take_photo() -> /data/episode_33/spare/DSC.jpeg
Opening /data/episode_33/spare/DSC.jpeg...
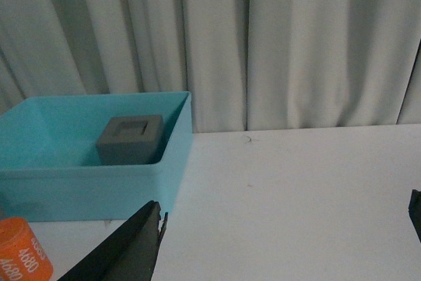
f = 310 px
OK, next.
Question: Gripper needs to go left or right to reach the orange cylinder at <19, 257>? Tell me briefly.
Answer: Left, no doubt.

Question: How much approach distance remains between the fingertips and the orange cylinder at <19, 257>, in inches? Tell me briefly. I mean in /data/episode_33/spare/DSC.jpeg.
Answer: 5.7 inches from the fingertips.

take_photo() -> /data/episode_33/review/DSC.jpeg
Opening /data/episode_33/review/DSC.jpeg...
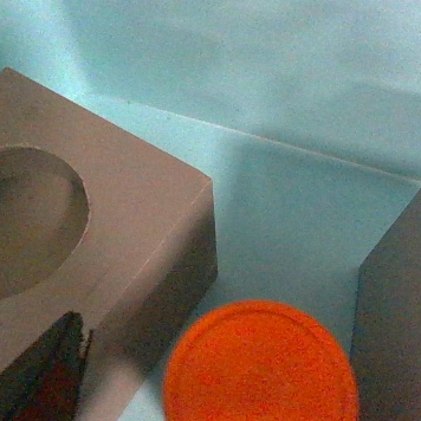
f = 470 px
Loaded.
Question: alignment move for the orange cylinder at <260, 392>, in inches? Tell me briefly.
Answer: The move is 0.3 inches right and 1.1 inches down.

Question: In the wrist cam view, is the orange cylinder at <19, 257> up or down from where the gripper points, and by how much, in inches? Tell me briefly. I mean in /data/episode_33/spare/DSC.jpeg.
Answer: Just 8.3 inches down.

